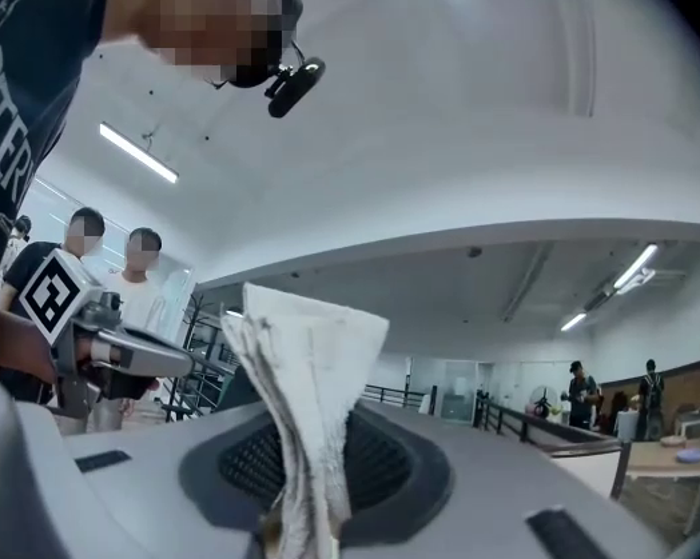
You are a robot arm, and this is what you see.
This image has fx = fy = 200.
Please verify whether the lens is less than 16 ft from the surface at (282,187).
yes

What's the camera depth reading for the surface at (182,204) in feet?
9.3 ft

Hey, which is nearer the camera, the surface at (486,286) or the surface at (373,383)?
the surface at (486,286)

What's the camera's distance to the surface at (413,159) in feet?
5.6 ft

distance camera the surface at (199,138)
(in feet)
7.0 ft

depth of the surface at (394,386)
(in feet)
21.1 ft

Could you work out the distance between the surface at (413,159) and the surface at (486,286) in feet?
10.8 ft

